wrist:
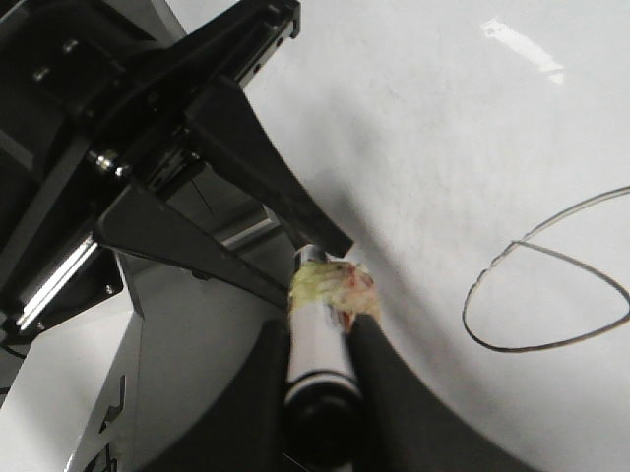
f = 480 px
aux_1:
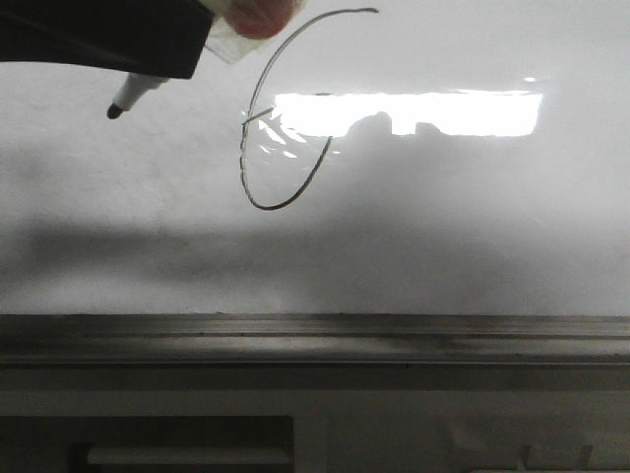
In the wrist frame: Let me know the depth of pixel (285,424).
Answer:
8.5 centimeters.
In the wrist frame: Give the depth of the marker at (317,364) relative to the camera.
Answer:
9.1 centimeters.
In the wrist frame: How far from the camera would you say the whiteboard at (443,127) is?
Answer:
25.5 centimeters.
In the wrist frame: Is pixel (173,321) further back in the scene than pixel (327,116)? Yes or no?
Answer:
Yes.
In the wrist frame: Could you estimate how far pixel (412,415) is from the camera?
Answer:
7.4 centimeters.
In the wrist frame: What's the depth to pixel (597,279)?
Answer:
19.5 centimeters.
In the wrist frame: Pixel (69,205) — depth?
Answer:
16.0 centimeters.
